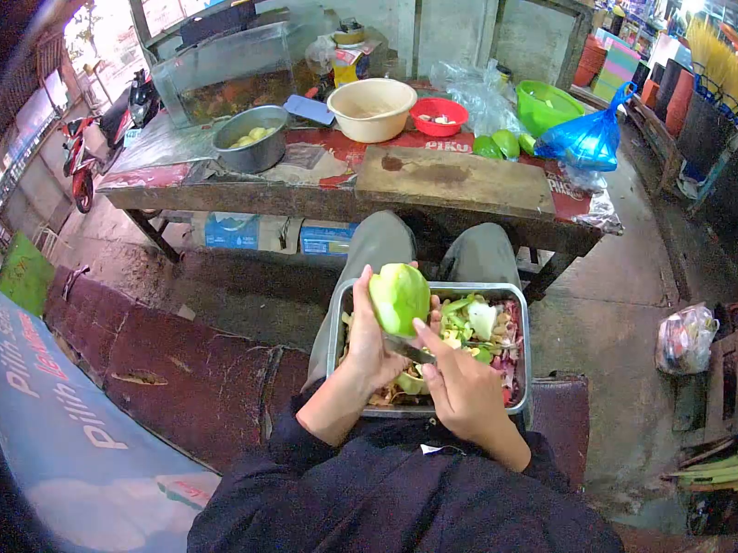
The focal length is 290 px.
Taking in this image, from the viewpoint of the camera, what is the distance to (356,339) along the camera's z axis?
303 millimetres

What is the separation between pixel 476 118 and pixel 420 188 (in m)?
0.337

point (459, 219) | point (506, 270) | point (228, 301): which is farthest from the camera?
point (228, 301)

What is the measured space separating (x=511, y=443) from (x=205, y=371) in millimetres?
718

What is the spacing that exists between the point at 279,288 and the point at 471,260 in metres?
0.787

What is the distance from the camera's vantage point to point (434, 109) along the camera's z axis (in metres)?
0.665

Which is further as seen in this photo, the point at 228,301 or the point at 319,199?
the point at 228,301

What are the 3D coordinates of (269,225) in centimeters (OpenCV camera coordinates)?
(-39.7, -19.9, 107.0)

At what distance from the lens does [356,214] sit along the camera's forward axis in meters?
0.703

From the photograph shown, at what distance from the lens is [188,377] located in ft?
2.075

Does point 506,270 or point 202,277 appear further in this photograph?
point 202,277

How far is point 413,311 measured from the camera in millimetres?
308

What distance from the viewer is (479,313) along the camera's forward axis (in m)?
0.420

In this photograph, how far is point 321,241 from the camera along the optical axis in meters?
1.052

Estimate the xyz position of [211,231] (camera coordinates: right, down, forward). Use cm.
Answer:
(-73.3, -20.2, 115.8)

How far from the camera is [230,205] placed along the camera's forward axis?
0.755 metres

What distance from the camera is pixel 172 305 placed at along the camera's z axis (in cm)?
124.5

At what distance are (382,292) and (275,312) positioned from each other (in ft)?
2.720

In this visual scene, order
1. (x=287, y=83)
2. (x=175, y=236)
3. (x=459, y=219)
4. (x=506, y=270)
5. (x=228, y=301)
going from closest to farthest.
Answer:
(x=506, y=270), (x=459, y=219), (x=287, y=83), (x=228, y=301), (x=175, y=236)

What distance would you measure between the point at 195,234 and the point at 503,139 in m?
1.355

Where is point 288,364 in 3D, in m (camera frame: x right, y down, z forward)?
(-0.197, 0.210, 0.642)

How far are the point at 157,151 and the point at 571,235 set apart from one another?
1344 millimetres

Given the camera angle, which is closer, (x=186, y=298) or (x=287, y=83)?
(x=287, y=83)
